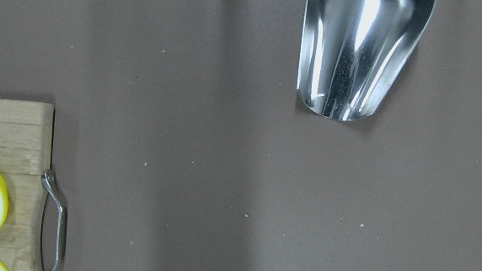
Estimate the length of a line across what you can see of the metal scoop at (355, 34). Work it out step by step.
Physical size ~ 9.1 cm
Endpoints: (303, 27), (417, 43)
Size in the image = sqrt((417 - 303)**2 + (43 - 27)**2) = 115 px
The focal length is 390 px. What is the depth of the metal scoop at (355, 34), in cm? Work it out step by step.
Depth = focal length * physical size / size in the image = 390 * 9.1 / 115 = 30.9 cm
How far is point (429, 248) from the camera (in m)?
0.34
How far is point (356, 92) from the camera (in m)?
0.32
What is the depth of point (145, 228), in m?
0.36
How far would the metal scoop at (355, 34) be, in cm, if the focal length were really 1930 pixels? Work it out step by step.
Depth = focal length * physical size / size in the image = 1930 * 9.1 / 115 = 152.7 cm
